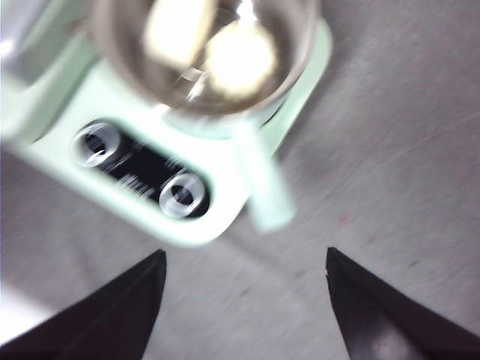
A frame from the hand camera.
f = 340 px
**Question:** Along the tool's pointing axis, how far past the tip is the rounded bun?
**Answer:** around 16.5 centimetres

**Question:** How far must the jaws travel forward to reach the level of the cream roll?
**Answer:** around 17.0 centimetres

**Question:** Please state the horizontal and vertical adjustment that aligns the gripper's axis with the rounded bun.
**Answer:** left 0.4 centimetres, up 6.3 centimetres

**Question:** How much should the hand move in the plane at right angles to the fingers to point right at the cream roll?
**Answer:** left 5.2 centimetres, up 8.4 centimetres

